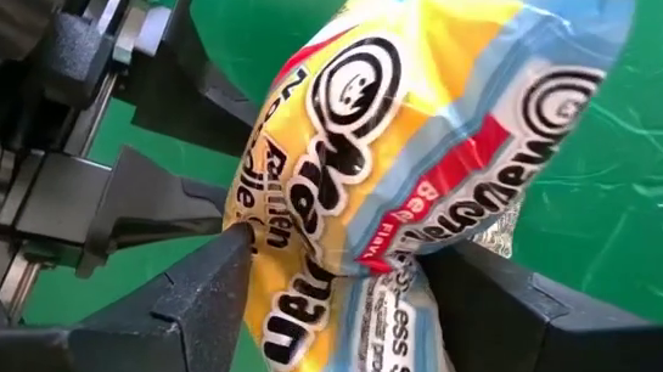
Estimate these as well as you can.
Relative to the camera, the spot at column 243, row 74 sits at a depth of 19 centimetres.
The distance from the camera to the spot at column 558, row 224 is 12 centimetres.
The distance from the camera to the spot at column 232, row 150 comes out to 17 centimetres.
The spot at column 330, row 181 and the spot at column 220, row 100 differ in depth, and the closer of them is the spot at column 330, row 181.
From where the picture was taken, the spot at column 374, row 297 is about 9 centimetres away.
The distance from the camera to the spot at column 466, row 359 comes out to 9 centimetres.
